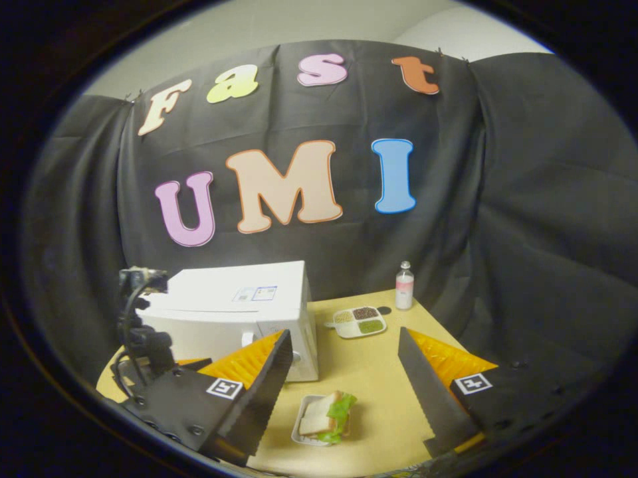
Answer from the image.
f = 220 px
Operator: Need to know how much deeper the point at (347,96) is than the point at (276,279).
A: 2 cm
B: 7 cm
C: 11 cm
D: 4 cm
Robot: C
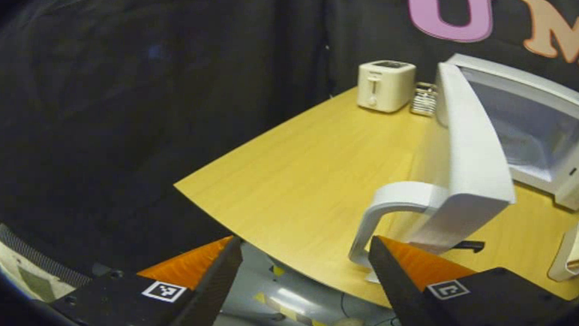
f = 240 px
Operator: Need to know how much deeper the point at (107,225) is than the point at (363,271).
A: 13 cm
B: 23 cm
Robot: B
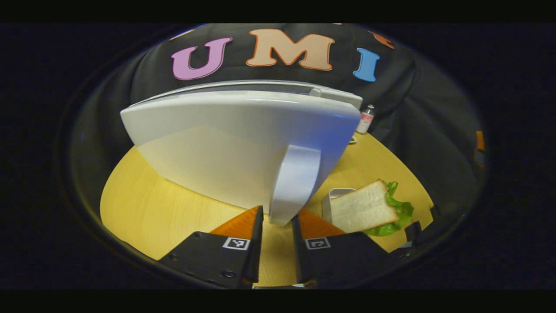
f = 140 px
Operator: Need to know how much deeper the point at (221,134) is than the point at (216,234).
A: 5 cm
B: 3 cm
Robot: B
